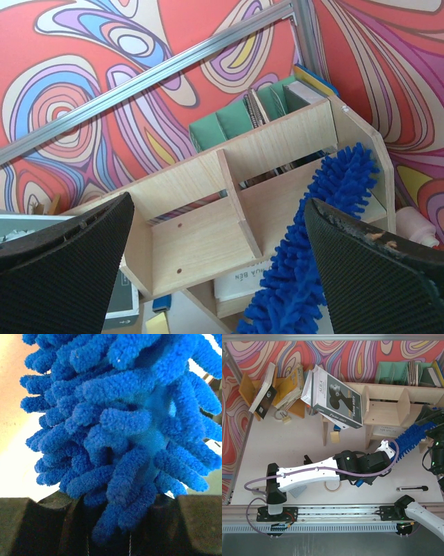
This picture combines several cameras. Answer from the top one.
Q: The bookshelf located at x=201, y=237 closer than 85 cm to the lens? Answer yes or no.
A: yes
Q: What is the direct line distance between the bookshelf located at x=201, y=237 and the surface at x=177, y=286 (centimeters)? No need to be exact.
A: They're about 9 cm apart.
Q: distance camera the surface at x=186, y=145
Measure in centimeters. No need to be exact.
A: 81 cm or so.
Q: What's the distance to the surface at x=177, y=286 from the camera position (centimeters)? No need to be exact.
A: Around 42 cm.
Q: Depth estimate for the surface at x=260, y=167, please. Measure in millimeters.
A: Maybe 467 mm.
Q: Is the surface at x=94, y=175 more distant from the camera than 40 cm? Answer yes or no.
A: yes
